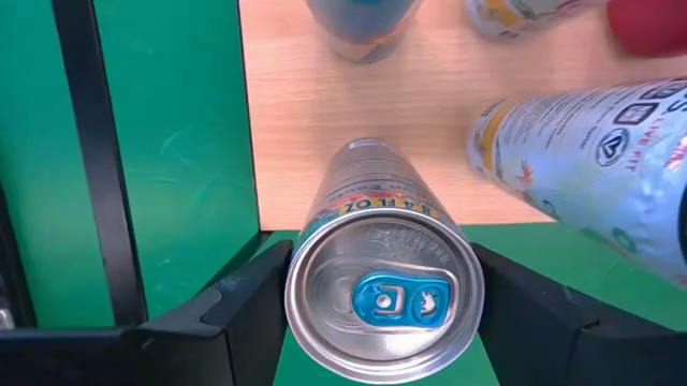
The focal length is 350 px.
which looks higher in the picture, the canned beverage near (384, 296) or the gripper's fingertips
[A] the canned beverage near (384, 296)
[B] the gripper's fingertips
[B]
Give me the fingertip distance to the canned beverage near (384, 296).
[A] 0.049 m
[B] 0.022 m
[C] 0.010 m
[B]
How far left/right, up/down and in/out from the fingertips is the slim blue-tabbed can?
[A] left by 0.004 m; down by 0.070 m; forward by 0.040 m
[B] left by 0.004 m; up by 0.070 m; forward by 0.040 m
[B]
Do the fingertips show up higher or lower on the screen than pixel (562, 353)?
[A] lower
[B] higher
[B]
